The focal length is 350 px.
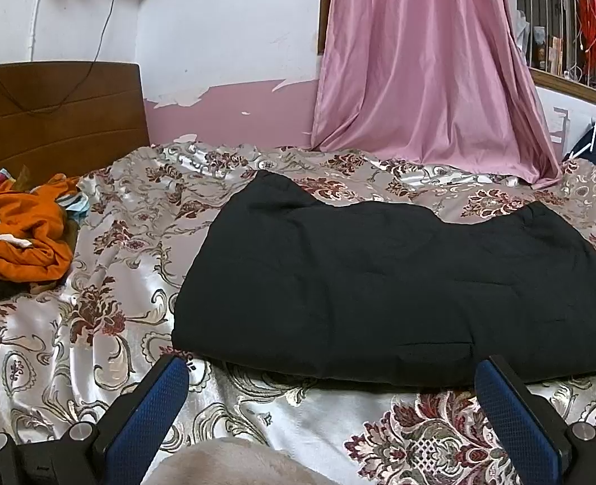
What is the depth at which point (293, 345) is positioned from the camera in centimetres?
27.6

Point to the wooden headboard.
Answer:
(1, 122)

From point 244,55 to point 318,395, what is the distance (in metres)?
1.515

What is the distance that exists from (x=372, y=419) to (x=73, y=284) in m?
0.548

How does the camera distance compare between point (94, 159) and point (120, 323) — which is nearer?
point (120, 323)

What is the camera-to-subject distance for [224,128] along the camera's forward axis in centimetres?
156.1

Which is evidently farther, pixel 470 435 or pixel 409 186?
pixel 409 186

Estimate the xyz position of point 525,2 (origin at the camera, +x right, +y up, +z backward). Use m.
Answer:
(1.071, 1.221, -1.119)

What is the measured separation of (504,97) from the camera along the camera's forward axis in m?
1.202

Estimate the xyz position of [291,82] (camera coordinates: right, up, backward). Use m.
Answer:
(-0.040, 0.711, -1.429)

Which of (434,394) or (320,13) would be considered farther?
(320,13)

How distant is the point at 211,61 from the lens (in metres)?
1.440

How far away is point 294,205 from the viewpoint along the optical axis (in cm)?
41.7

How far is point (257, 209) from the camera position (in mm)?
375

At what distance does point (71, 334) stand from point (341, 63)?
1.293 metres

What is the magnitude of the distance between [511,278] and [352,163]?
88.3 cm

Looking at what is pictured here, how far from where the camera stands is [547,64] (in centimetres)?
121.3

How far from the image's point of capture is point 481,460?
23.2cm
